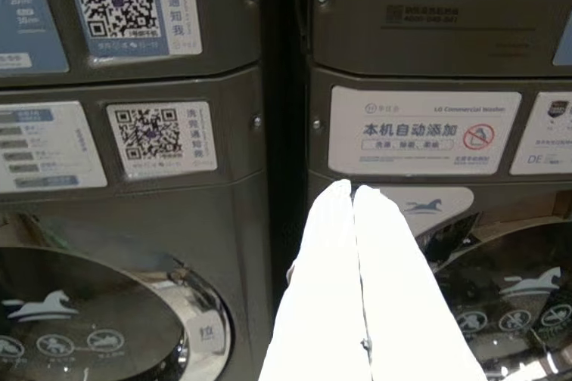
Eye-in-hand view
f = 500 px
breadth of the QR sticker at pixel <163, 131> (centimeters): 9.9
